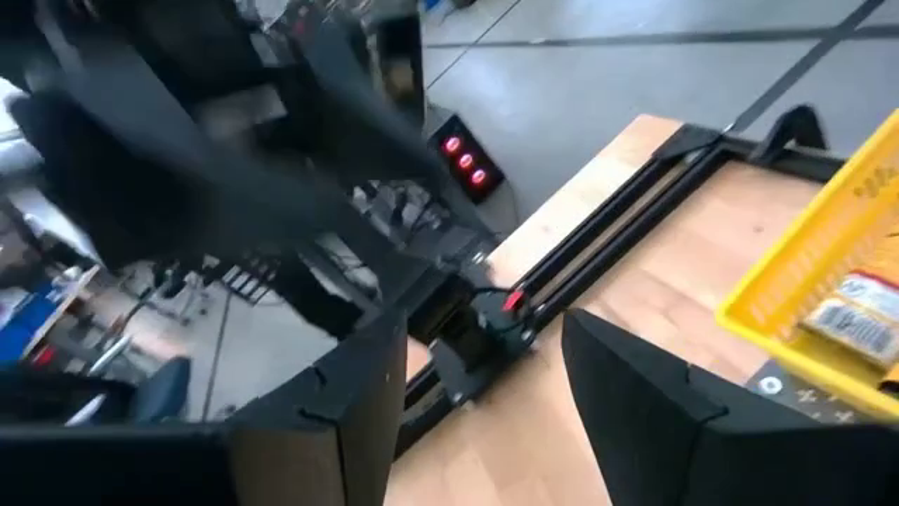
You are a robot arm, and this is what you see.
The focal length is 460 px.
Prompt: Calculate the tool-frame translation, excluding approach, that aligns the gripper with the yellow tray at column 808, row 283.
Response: right 163 millimeters, down 36 millimeters

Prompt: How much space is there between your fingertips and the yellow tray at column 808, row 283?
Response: 196 millimeters

